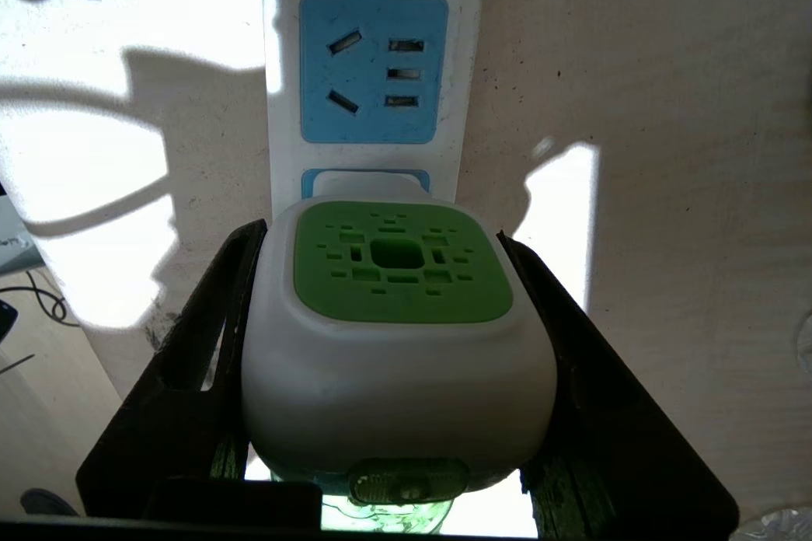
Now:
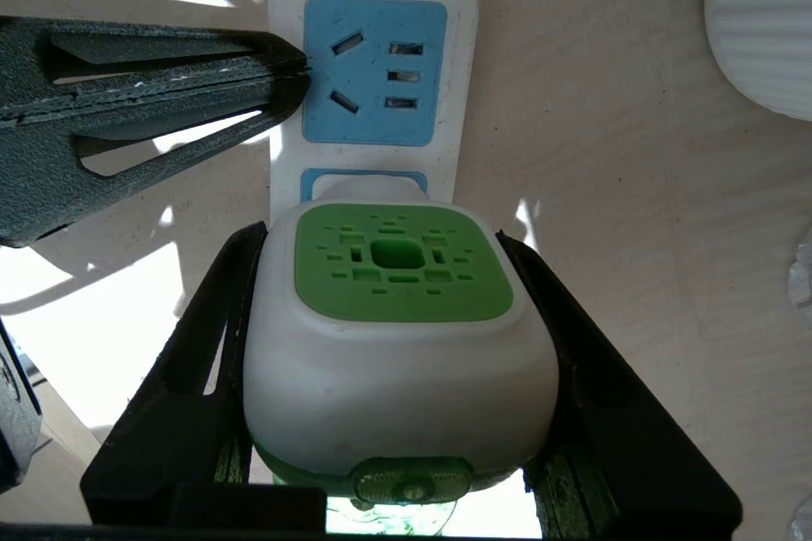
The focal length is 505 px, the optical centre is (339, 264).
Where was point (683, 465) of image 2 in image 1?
on the gripper
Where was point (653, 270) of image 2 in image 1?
[688, 299]
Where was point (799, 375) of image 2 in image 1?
[780, 415]
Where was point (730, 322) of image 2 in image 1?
[738, 358]
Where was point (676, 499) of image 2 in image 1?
on the gripper
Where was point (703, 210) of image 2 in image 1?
[750, 252]
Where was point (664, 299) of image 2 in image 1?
[689, 328]
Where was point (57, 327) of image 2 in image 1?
[96, 250]
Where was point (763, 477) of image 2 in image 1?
hidden
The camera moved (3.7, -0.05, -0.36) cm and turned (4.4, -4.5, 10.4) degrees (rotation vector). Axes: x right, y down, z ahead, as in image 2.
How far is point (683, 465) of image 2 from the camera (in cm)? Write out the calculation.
Match in image 1: it moves with the camera, so can't triangulate
Estimated depth ≈ 6.7 cm
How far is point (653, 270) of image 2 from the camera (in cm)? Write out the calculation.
Match in image 1: (688, 299)
Lens distortion: small
Corrected for the turn = (688, 299) rotated by (-4.4, 4.5, -10.4) degrees = (756, 270)
Parallax in x = 756 − 653 = 103 px
Pixels from centre = 756 − 339 = 417 px
Depth = (focal length × move right − pixels from centre × move ahead) ÷ parallax = (505 × 3.7 − 417 × (-0.36)) ÷ 103 = (1868.5 − (-150.12)) ÷ 103 = 2018.62 ÷ 103 = 19.6 cm
